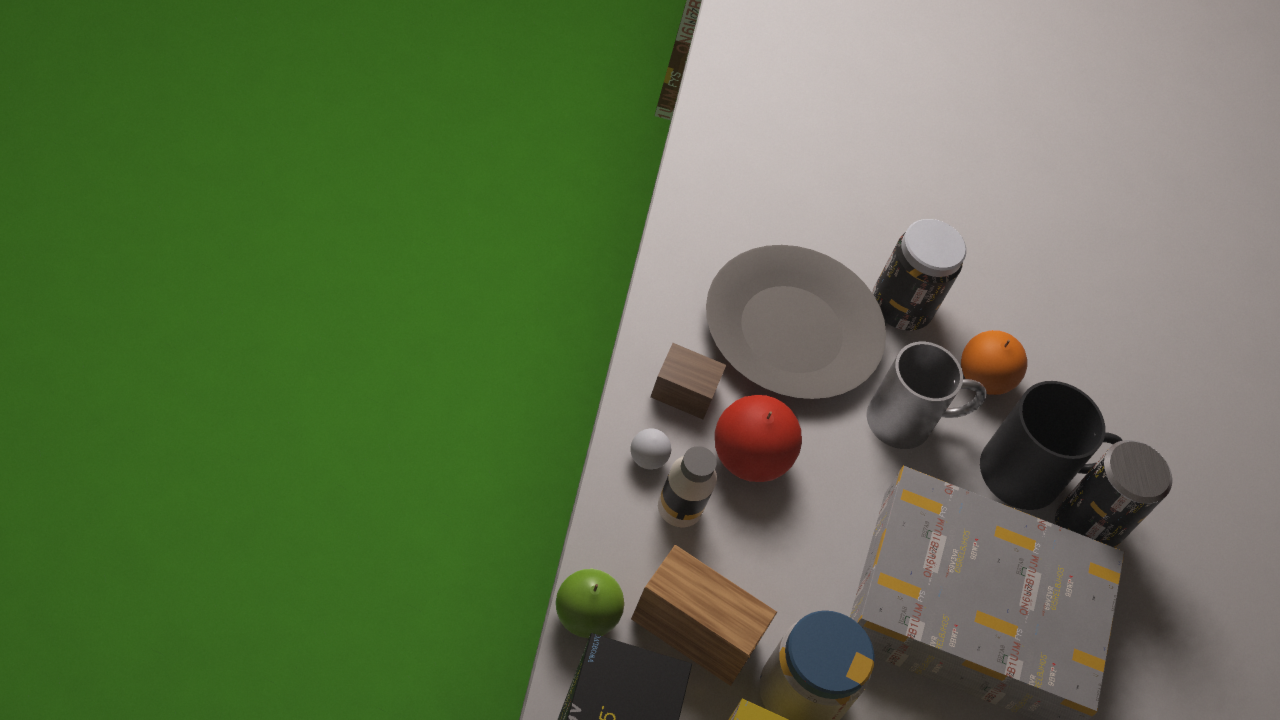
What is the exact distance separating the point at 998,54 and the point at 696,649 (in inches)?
35.11

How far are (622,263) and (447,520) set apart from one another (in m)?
0.61

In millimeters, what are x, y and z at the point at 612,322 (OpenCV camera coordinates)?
(-48, -65, 2729)

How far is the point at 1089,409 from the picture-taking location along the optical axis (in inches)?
58.77

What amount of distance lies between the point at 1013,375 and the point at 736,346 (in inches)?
10.92

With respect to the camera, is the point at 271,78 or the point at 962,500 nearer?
the point at 962,500

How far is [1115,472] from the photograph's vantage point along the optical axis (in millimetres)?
1425

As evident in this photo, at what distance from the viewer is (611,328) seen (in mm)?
2721

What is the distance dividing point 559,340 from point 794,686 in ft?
4.74

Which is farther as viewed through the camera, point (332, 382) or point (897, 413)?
point (332, 382)

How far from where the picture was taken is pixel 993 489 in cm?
153.2

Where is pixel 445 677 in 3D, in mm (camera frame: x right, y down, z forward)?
(-289, 472, 2326)

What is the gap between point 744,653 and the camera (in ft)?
4.33

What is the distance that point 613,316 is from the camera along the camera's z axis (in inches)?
107.71

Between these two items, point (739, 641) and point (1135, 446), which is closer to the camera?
point (739, 641)

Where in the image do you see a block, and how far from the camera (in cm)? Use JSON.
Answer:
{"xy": [687, 381], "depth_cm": 149.5}

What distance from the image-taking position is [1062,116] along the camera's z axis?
1840mm

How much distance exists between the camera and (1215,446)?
1616mm

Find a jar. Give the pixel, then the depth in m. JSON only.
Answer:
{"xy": [919, 274], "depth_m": 1.547}
